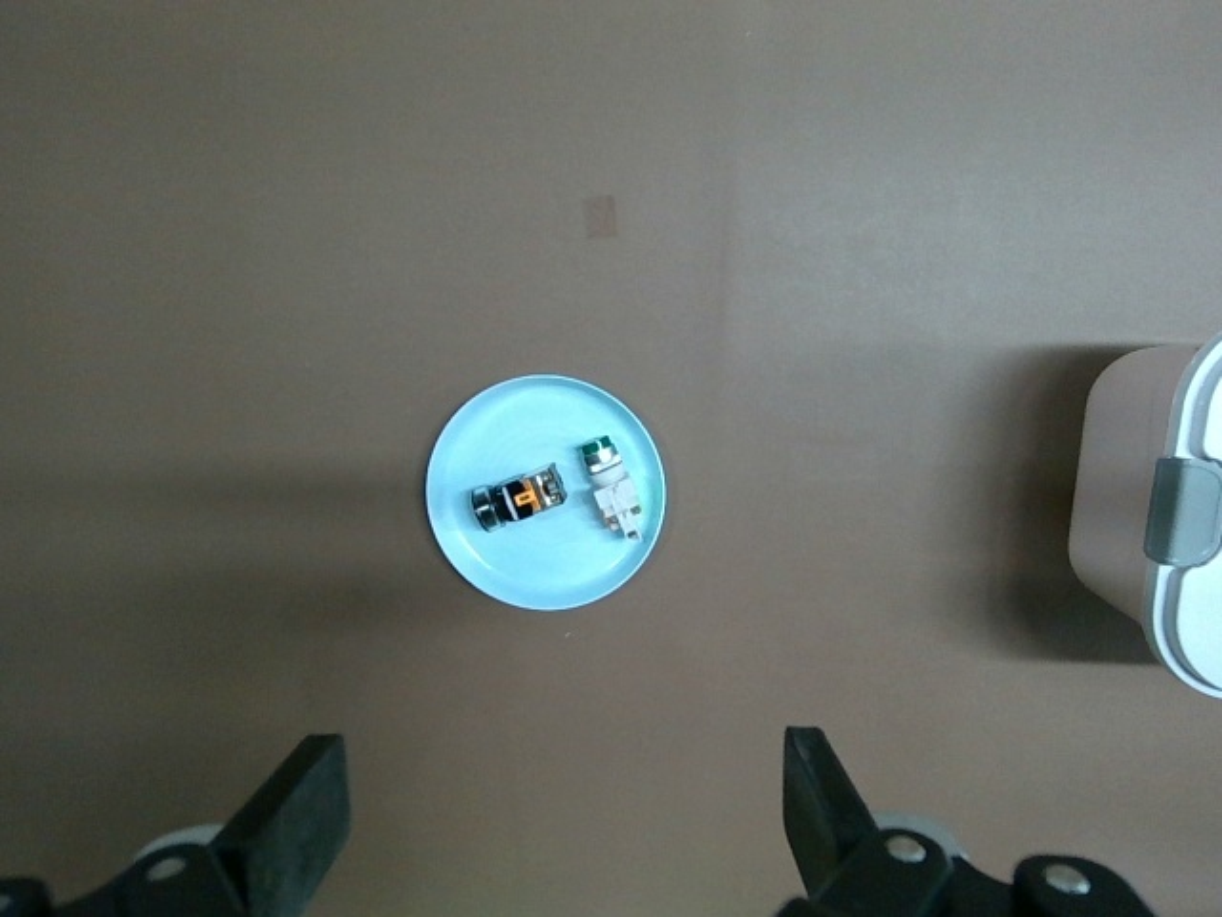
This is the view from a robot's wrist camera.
Is the pale blue plate at (548, 562) found to the left or right of the lid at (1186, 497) in this wrist-cam image?
(A) right
(B) left
Answer:
B
Robot gripper fingers open to 25 cm: is the pale blue plate at (548, 562) too wide to fit between them?
(A) No
(B) Yes
Answer:
A
